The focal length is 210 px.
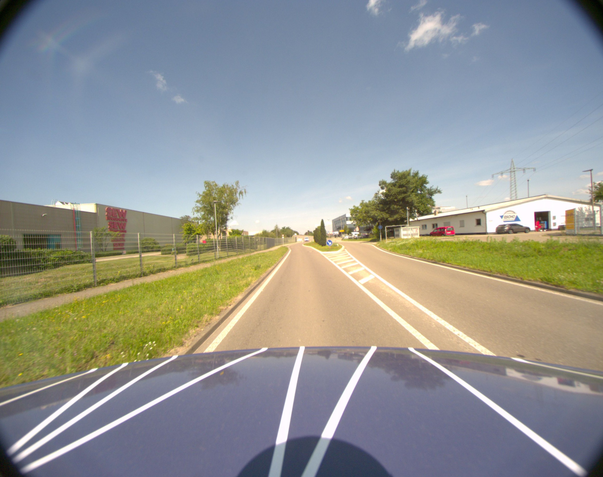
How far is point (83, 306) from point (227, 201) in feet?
62.3

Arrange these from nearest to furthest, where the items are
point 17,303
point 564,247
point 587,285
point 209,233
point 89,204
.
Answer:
1. point 587,285
2. point 17,303
3. point 564,247
4. point 209,233
5. point 89,204

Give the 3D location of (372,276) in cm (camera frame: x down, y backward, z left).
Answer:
(141, -846, -280)

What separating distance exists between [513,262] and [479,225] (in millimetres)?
37370

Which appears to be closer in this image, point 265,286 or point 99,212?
point 265,286

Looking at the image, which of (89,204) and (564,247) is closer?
(564,247)

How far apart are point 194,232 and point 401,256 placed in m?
33.9

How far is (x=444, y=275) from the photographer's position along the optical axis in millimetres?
7944

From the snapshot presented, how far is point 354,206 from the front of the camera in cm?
5808

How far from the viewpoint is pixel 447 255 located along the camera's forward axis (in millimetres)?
10541

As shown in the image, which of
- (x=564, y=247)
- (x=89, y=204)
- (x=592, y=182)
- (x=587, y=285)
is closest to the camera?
(x=587, y=285)

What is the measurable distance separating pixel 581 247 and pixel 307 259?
1288 cm

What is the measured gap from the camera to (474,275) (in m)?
7.56

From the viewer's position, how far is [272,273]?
34.9 ft

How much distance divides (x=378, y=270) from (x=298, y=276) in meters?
3.70

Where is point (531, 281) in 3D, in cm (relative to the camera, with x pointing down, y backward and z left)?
(111, -583, -631)

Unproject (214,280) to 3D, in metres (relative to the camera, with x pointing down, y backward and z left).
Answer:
(1.60, -8.57, 3.57)

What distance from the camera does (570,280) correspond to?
529 cm

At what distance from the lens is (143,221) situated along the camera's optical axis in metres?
63.1

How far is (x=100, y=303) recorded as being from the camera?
563cm

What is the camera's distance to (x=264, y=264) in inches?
525

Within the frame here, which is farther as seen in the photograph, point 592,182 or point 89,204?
point 89,204

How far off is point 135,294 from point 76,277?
4682 millimetres
